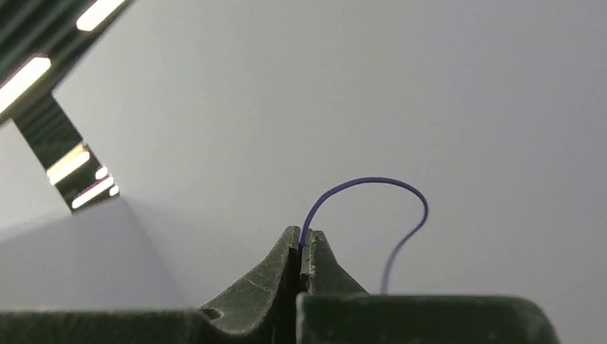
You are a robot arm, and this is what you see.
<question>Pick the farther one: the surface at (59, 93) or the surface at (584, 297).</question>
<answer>The surface at (59, 93).</answer>
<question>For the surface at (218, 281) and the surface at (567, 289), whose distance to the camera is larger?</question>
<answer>The surface at (218, 281).</answer>
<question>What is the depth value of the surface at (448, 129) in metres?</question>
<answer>0.726 m.</answer>
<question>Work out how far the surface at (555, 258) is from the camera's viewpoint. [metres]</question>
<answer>0.689 m.</answer>
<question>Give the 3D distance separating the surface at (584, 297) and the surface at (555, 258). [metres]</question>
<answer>0.081 m.</answer>
